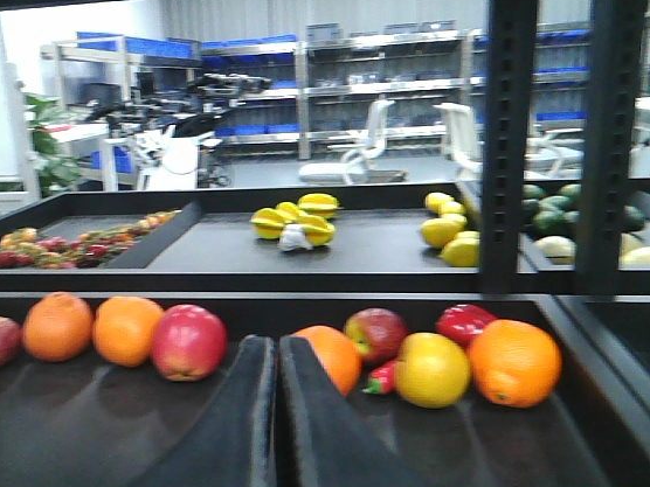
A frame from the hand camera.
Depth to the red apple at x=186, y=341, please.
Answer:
About 0.710 metres
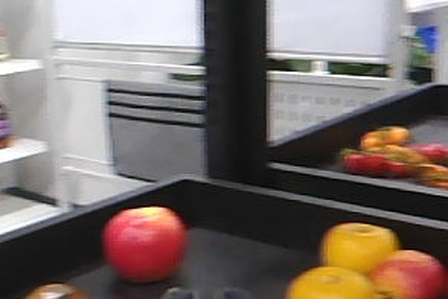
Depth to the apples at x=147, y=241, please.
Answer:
About 0.859 metres
